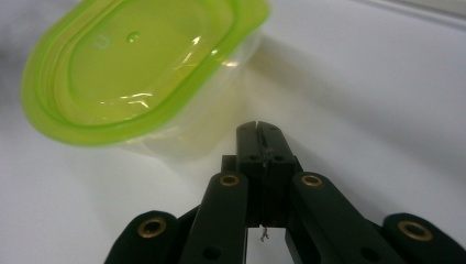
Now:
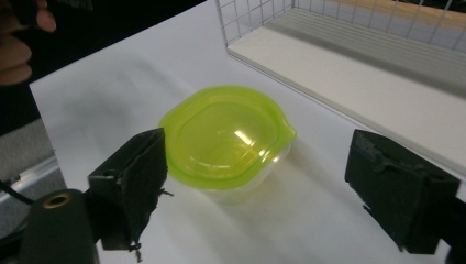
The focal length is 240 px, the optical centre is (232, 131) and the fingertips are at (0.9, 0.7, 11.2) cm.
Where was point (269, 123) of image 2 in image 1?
[220, 4]
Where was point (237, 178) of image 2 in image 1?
[163, 107]
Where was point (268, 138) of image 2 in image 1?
[218, 28]
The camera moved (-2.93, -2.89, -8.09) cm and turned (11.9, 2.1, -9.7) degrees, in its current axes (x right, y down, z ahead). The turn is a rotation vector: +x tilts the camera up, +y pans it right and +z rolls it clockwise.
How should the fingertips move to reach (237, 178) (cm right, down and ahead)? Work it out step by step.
Same point in image 1: (163, 107)
Lens distortion: small
Corrected for the turn = (163, 107) rotated by (-11.9, -2.1, 9.7) degrees = (155, 145)
Disparity in x = 155 - 237 = -82 px
Pixels from centre = 155 - 232 = -77 px
Depth = (focal length * move right - pixels from centre * move ahead) / disparity = (240 * (-2.93) - (-77) * (-8.09)) / (-82) = (-703.2 - 622.93) / (-82) = -1326.13 / (-82) = 16.2 cm
Right of the camera = (x - centre x) * depth / focal length = (237 - 232) * 16.2 / 240 = 0.3 cm
Down from the camera = (y - centre y) * depth / focal length = (178 - 131) * 16.2 / 240 = 3.2 cm
From the fingertips = (right, down, depth) - fingertips = (0.3, 3.2, 16.2) - (0.9, 0.7, 11.2) = (-0.6, 2.5, 5.0) cm
Between the fingers? no
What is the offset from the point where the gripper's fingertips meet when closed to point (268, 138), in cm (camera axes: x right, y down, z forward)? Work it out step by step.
Same point in image 1: (218, 28)
Lens distortion: small
Corrected for the turn = (218, 28) rotated by (-11.9, -2.1, 9.7) degrees = (223, 81)
Disparity in y = 81 - 138 = -57 px
Pixels from centre = 81 - 131 = -50 px
Depth = (focal length * move down - pixels from centre * move ahead) / disparity = (240 * (-2.89) - (-50) * (-8.09)) / (-57) = (-693.6 - 404.5) / (-57) = -1098.1 / (-57) = 19.3 cm
Right of the camera = (x - centre x) * depth / focal length = (268 - 232) * 19.3 / 240 = 2.9 cm
Down from the camera = (y - centre y) * depth / focal length = (138 - 131) * 19.3 / 240 = 0.6 cm
From the fingertips = (right, down, depth) - fingertips = (2.9, 0.6, 19.3) - (0.9, 0.7, 11.2) = (2.0, -0.1, 8.1) cm
Between the fingers? no
